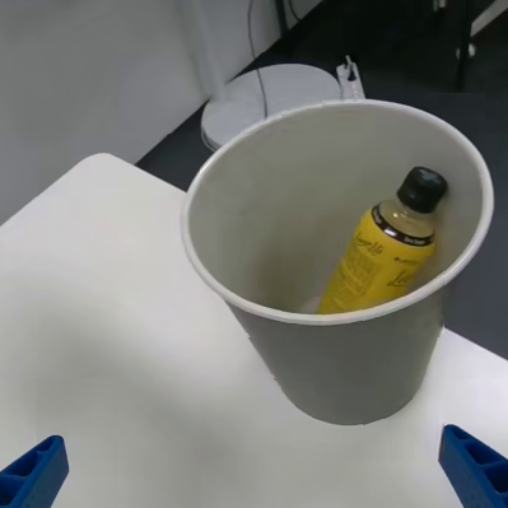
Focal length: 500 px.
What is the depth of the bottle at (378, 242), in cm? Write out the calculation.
Physical size ≈ 5.8 cm
Edges: (355, 231), (422, 265)
Size in pixels = √((422 - 355)² + (265 - 231)²) = 75 px
Distance = focal length · physical size / size in pixels = 500 · 5.8 / 75 = 38.7 cm
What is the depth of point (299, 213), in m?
0.470
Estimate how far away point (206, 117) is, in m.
1.998
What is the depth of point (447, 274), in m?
0.281
